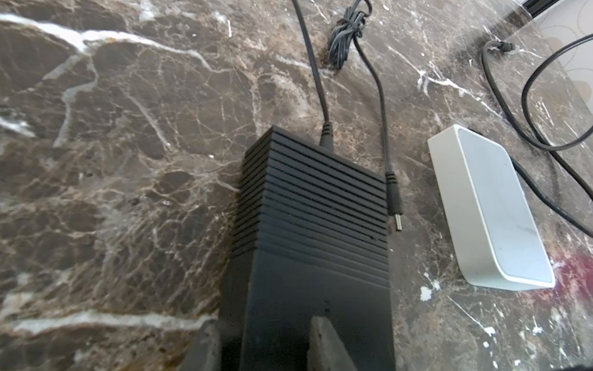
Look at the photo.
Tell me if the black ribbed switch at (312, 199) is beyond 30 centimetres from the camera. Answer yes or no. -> no
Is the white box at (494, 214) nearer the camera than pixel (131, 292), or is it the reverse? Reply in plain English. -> Of the white box at (494, 214) and pixel (131, 292), the lower depth value goes to pixel (131, 292).
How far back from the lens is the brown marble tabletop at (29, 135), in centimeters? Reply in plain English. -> Looking through the camera, the brown marble tabletop at (29, 135) is about 9.5 centimetres away.
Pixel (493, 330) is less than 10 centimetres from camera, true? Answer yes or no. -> no
